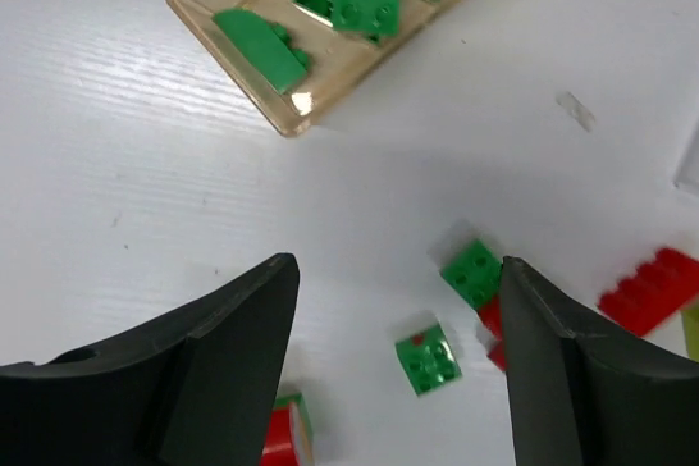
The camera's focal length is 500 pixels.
Prompt: Teleop here, how wide is the green lego seen at <263, 41> so I can set the jaws, in inches? Reply in plain English.
Response: 0.9 inches

Prompt: wondering how long the green lego seen at <263, 41> is
I need it in inches. Reply in plain English.
Response: Approximately 1.8 inches.

Prompt: Checking: how far is the green lego seen at <263, 41> from my camera right now, in inches? Reply in plain English.
Response: Approximately 9.6 inches.

